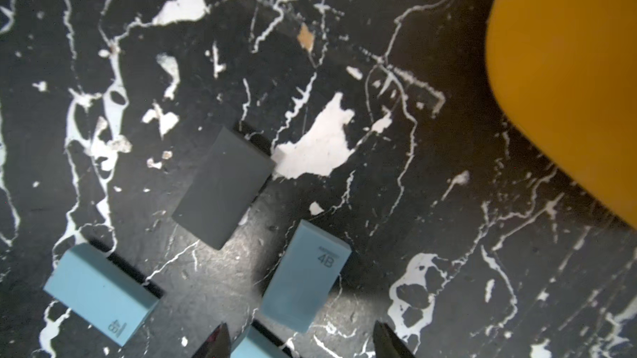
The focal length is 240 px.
Suppose the robot spins its wrist half a turn around the camera's viewing axis. Would the blue eraser at pixel column 89, row 283 then appear right or left of the dark grey eraser at pixel column 235, row 170?
Answer:
Right.
If a tracker's offset is estimated x minus true x (rightward positive), and it put the estimate on the dark grey eraser at pixel column 235, row 170 when the truth was the blue eraser at pixel column 89, row 283, is the offset positive or negative?
Answer:
Positive.
